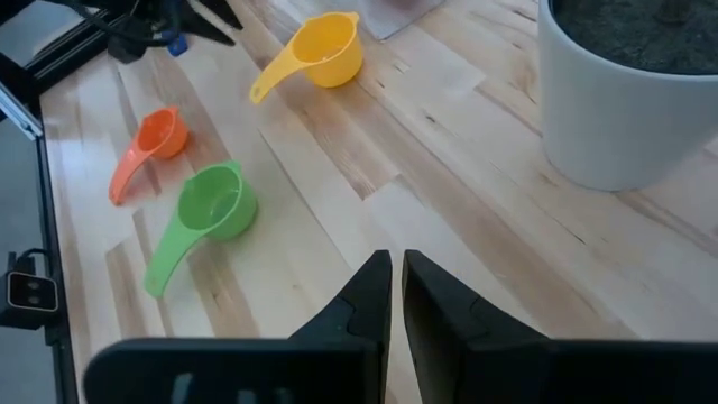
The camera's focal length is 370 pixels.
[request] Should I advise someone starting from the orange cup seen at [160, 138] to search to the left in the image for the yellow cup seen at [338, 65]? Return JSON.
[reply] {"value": "no"}
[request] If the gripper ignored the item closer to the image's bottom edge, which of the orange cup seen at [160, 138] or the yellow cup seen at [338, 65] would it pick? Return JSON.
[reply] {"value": "the yellow cup"}
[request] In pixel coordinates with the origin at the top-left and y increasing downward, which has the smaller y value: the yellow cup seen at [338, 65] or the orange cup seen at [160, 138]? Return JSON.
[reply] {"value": "the yellow cup"}
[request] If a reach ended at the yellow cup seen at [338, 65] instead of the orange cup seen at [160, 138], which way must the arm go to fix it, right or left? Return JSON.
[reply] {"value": "left"}
